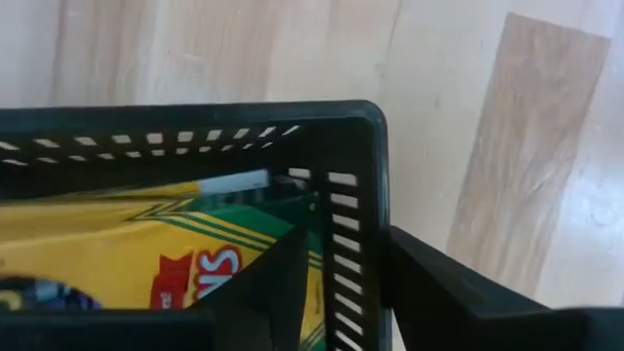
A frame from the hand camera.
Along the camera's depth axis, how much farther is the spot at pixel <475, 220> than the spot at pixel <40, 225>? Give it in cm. 3.8 centimetres more distance.
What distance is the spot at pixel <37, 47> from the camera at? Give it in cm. About 11.8 centimetres.
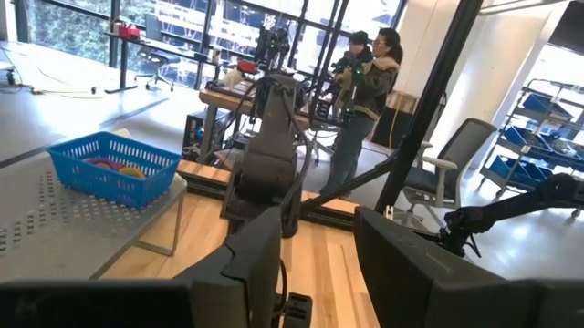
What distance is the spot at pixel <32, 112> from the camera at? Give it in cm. About 287.7 centimetres.
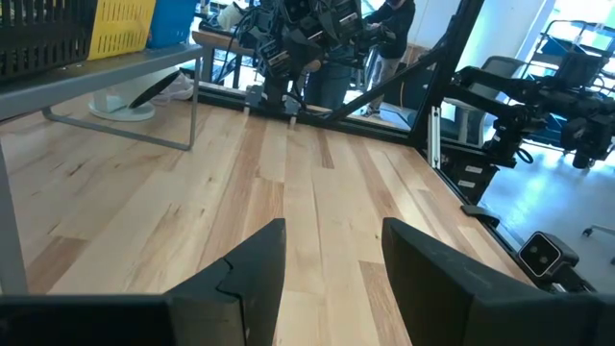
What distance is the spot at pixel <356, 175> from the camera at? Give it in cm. About 55.0 centimetres.
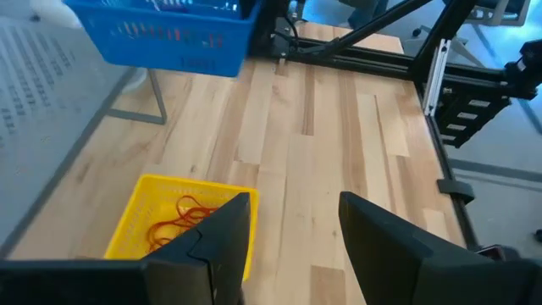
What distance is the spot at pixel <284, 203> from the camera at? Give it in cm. About 41.2 centimetres.
